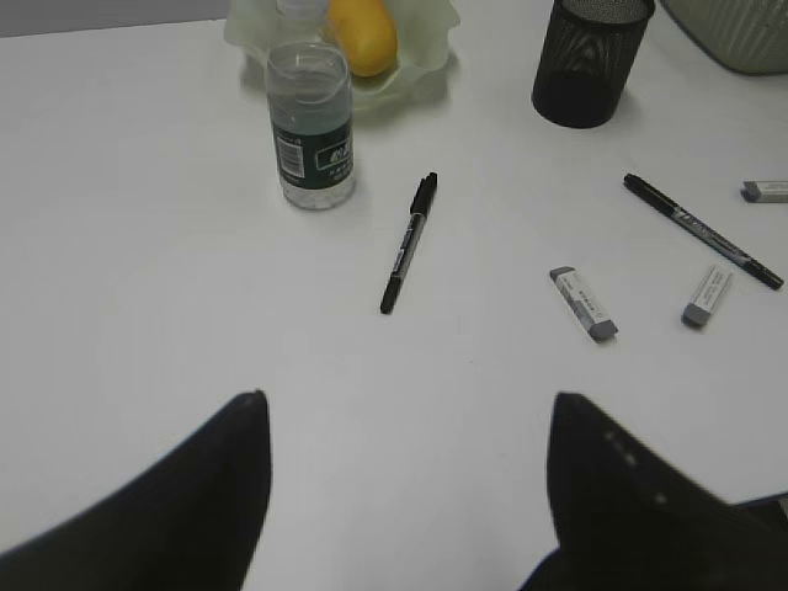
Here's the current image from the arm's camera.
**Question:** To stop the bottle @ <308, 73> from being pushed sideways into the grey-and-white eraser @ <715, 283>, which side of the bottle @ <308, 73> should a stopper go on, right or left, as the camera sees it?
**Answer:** right

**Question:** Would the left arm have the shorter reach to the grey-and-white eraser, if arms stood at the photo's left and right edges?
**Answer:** no

